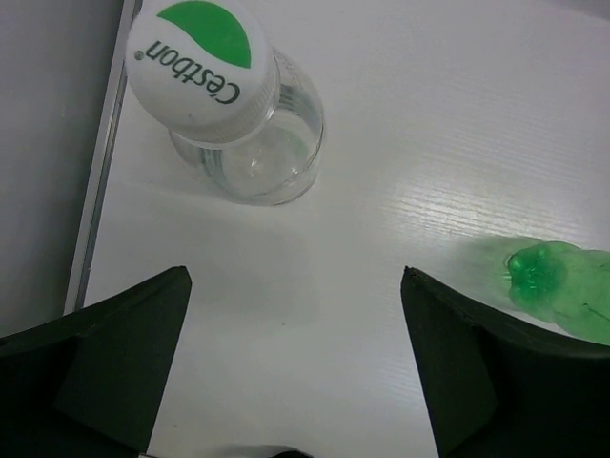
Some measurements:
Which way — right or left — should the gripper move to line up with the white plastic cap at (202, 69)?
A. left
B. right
A
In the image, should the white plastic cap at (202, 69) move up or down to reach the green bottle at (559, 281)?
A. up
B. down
B
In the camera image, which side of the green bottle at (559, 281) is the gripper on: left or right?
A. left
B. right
A
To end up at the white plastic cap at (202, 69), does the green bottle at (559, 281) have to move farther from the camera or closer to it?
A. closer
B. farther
A
